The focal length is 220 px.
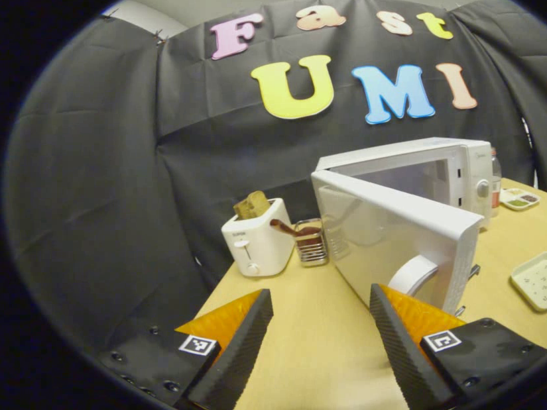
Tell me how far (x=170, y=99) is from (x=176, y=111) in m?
0.104

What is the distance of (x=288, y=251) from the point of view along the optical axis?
0.614m

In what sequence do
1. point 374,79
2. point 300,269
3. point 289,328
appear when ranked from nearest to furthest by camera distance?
point 289,328, point 300,269, point 374,79

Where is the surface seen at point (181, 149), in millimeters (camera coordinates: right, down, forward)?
(-425, -271, 860)

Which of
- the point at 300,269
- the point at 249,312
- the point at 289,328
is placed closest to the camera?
the point at 249,312

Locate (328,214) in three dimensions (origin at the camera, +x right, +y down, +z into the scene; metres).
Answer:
(0.104, 0.022, 0.391)

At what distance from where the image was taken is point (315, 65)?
29.30 inches

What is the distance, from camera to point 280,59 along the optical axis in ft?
2.517

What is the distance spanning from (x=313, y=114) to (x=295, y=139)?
0.147m

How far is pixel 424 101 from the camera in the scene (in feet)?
2.272

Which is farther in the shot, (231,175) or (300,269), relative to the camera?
(231,175)

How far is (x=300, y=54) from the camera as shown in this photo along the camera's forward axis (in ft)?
2.462

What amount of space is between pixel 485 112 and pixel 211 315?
142.9cm

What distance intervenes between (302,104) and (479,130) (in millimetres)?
969

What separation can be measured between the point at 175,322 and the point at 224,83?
1.214 metres

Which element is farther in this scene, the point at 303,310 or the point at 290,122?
the point at 290,122

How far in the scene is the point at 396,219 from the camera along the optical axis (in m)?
0.160

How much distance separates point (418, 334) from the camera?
66 millimetres

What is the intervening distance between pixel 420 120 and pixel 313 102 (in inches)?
19.97

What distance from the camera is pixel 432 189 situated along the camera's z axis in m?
0.468

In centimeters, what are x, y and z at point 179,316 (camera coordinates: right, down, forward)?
(-44.5, 55.1, 74.6)

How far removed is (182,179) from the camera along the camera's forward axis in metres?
0.878
